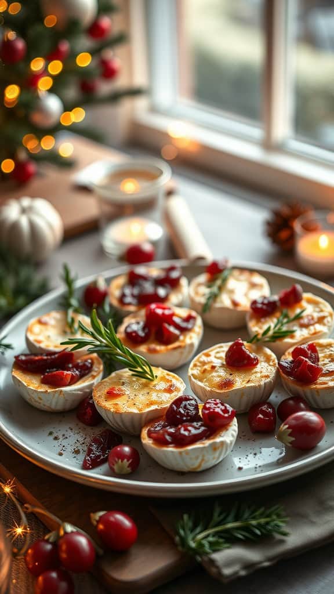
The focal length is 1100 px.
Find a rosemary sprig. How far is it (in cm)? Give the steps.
Position in the image: (228, 527)
Edge pixels: (175, 538), (286, 517)
Size in pixels = sqrt((286 - 175)^2 + (538 - 517)^2) = 113 px
Real size ≈ 6.5 cm
Depth = focal length * real size / size in pixels = 1100 * 6.5 / 113 = 63.3 cm
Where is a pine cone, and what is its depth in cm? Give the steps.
Position in the image: (285, 224)
Edge pixels: (276, 243), (296, 202)
Size in pixels = sqrt((296 - 276)^2 + (243 - 202)^2) = 46 px
Real size ≈ 3.9 cm
Depth = focal length * real size / size in pixels = 1100 * 3.9 / 46 = 93.3 cm
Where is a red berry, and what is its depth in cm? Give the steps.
Position in the image: (302, 430)
Edge pixels: (276, 437), (325, 424)
Size in pixels = sqrt((325 - 276)^2 + (437 - 424)^2) = 51 px
Real size ≈ 3.0 cm
Depth = focal length * real size / size in pixels = 1100 * 3.0 / 51 = 64.7 cm
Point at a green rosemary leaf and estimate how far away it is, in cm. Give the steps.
Position in the image: (215, 289)
Edge pixels: (203, 312), (228, 268)
Size in pixels = sqrt((228 - 203)^2 + (312 - 268)^2) = 51 px
Real size ≈ 3.8 cm
Depth = focal length * real size / size in pixels = 1100 * 3.8 / 51 = 82.0 cm
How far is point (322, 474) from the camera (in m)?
0.679
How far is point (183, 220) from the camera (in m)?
0.927
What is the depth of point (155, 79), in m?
1.234
